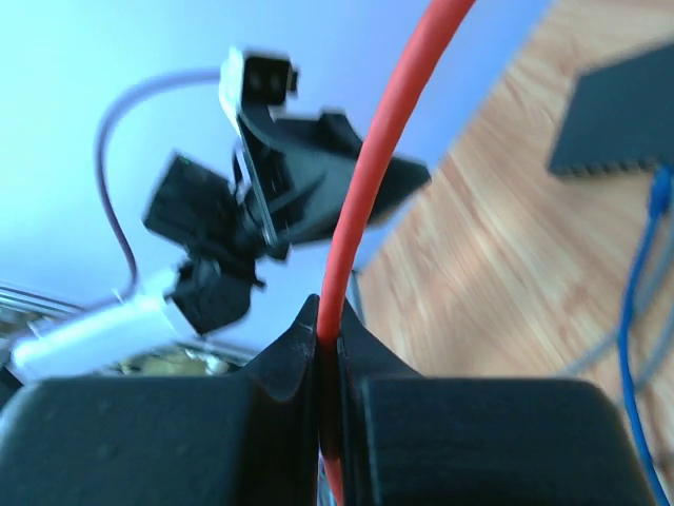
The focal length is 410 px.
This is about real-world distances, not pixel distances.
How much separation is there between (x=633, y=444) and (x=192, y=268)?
0.386 meters

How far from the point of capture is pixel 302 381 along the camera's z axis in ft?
0.248

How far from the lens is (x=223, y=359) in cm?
80.9

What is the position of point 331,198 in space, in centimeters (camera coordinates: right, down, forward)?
(-0.1, -3.1, 24.2)

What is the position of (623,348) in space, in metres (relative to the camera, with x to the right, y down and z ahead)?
(0.197, 0.066, 0.272)

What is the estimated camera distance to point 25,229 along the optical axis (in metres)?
0.651

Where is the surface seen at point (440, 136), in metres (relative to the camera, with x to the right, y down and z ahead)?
(0.167, -0.177, 0.629)

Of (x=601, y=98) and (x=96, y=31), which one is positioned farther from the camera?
(x=96, y=31)

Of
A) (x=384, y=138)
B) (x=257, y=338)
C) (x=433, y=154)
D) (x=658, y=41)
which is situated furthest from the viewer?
(x=257, y=338)

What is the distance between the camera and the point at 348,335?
0.104m

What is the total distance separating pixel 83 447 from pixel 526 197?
0.451 m

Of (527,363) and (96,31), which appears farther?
(96,31)

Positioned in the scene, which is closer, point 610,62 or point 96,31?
point 610,62

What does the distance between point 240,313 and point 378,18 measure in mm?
421

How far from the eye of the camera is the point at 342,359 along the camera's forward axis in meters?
0.090

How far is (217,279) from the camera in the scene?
35.9 cm

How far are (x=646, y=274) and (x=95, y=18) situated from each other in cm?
63.6

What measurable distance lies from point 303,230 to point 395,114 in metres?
0.187

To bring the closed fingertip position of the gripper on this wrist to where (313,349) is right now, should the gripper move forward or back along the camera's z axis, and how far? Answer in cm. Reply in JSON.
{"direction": "back", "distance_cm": 5.3}

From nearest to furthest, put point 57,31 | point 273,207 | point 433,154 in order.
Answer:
point 273,207 → point 57,31 → point 433,154

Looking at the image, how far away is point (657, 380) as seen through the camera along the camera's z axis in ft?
0.849

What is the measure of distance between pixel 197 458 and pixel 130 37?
0.616 m

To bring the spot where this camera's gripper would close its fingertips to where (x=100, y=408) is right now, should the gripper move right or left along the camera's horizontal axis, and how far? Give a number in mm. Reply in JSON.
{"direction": "left", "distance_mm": 18}

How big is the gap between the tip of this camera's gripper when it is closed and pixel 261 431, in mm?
112

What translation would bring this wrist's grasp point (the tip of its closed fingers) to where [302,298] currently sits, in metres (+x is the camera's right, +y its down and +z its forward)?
(-0.059, 0.076, 0.675)

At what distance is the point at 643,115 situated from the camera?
301 millimetres

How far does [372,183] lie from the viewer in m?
0.084
